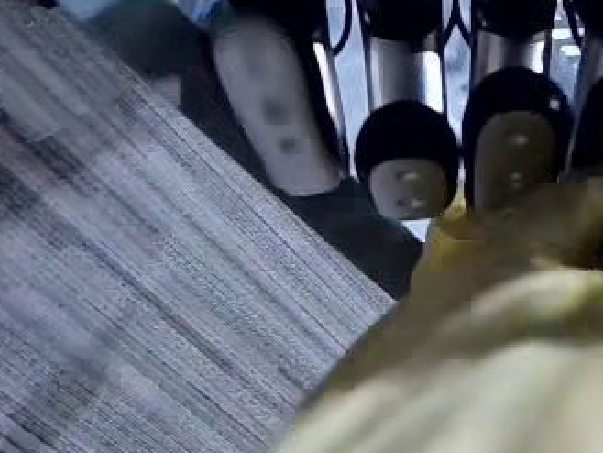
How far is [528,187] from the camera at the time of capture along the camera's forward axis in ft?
0.355

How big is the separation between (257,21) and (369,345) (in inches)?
2.07

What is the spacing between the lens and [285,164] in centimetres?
10.8

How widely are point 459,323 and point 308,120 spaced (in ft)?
0.148

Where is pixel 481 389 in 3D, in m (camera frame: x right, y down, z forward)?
(0.024, 0.022, 0.071)

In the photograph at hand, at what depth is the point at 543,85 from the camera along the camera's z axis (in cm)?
10.1

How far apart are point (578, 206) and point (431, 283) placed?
0.028 metres

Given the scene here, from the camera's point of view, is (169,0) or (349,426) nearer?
(349,426)

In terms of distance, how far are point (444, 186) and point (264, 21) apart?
0.052m

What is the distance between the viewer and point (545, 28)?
0.356 ft

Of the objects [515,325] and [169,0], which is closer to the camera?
[515,325]

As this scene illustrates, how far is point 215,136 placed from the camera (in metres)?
0.121

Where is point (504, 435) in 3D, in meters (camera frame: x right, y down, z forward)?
(0.025, 0.026, 0.066)

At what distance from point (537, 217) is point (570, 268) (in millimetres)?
11

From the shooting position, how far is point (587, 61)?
0.087 meters

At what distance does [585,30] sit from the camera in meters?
0.086

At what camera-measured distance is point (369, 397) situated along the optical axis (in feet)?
0.255

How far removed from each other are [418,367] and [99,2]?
8.7 cm

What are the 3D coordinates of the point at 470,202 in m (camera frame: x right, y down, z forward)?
(0.036, -0.005, 0.116)

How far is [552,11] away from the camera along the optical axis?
10.8cm
